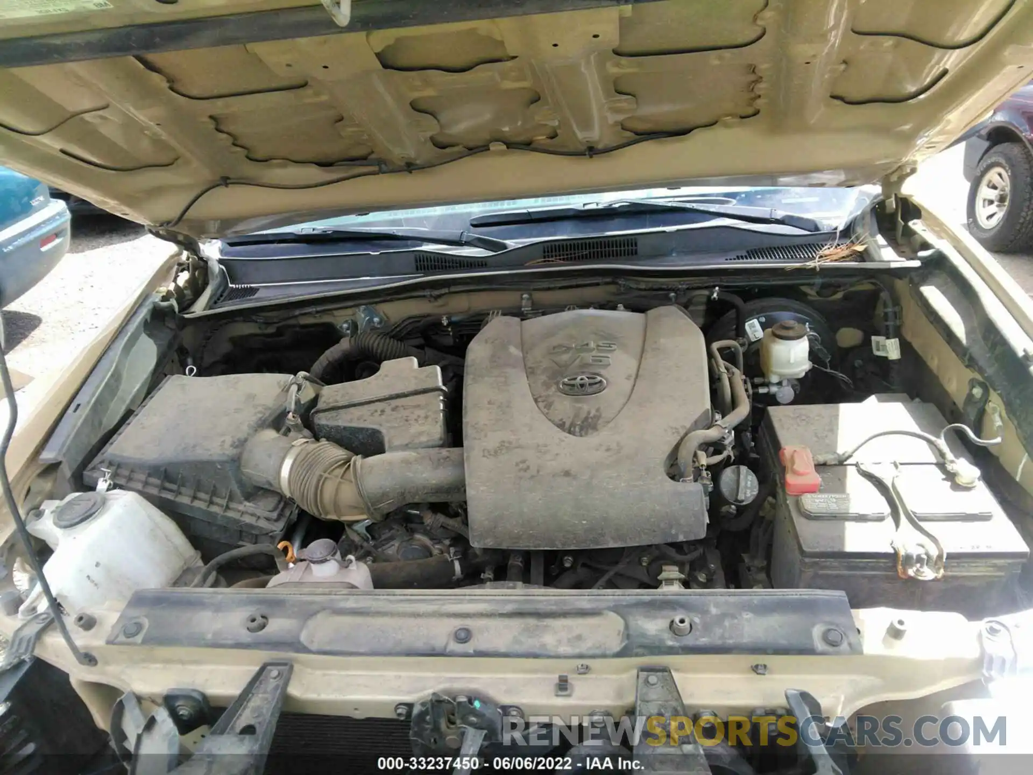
| front-most of the windshield at column 459, row 215, the plastic engine cover at column 582, row 429 | The plastic engine cover |
| the air intake hose at column 352, row 476 distance from lens | 120.9 centimetres |
| the spot at pixel column 206, row 226 camera distance | 157.0 centimetres |
| sensor-to-spot at pixel column 666, row 418 distance | 115.3 centimetres |
| the spot at pixel column 853, row 535 observed depth | 107.8 centimetres |
